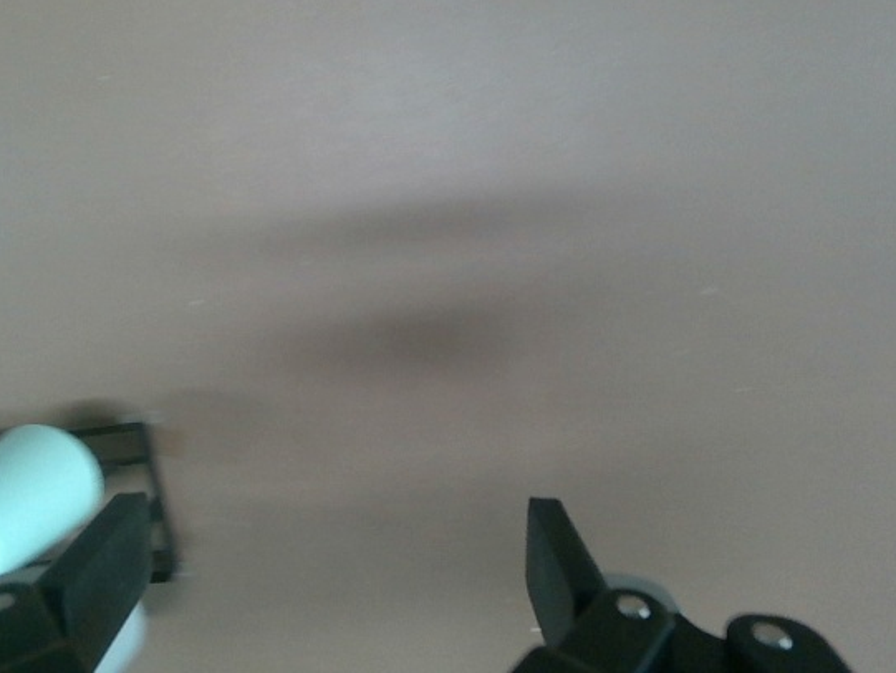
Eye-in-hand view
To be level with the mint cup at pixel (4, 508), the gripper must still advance 0.183 m.
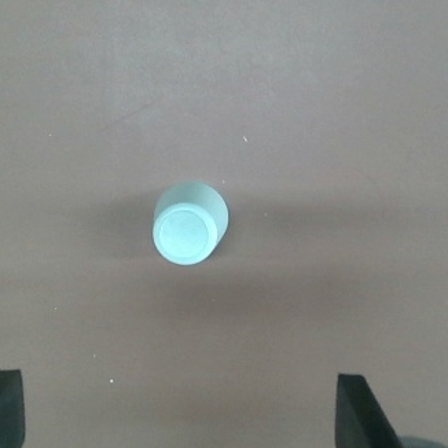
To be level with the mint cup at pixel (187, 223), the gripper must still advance 0.301 m.
